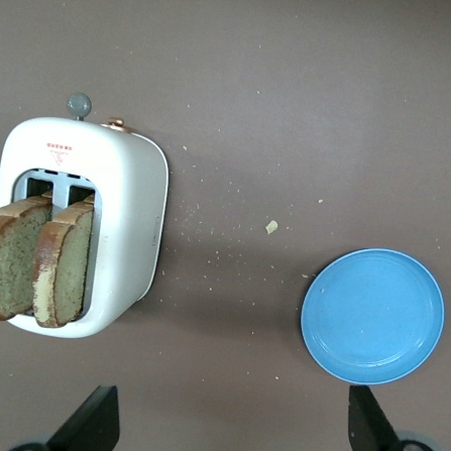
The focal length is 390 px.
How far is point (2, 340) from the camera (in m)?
0.57
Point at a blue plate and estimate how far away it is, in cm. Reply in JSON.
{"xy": [373, 307], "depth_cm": 55.3}
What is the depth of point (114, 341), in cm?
56.9
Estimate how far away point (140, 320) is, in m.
0.56
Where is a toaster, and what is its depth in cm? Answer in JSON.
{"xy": [78, 158], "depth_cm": 36.7}
